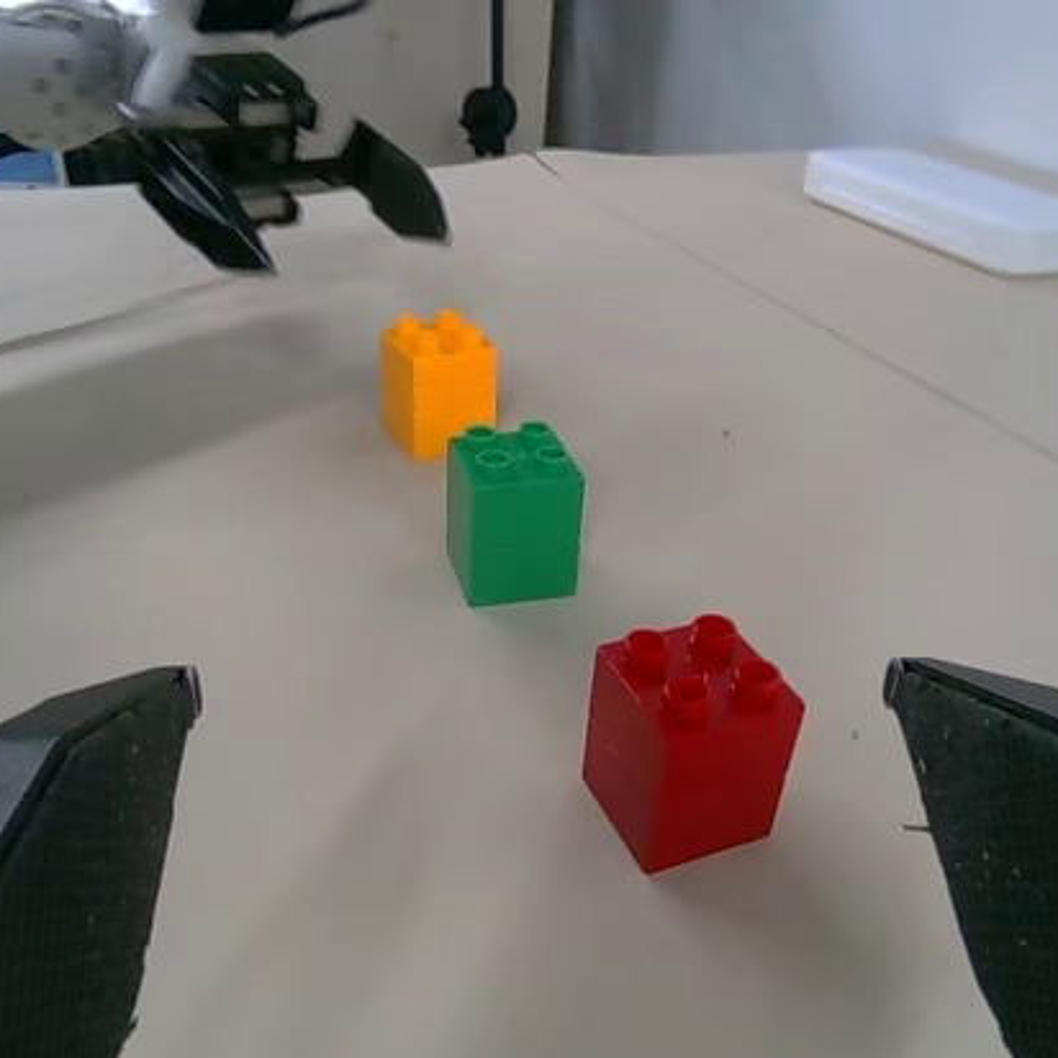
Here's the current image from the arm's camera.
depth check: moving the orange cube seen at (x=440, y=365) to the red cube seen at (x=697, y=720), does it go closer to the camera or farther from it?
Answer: closer
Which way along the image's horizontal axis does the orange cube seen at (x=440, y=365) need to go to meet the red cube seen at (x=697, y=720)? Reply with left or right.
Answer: right
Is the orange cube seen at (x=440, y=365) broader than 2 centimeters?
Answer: Yes.
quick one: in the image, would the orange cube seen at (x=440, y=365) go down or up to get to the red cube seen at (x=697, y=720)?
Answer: down
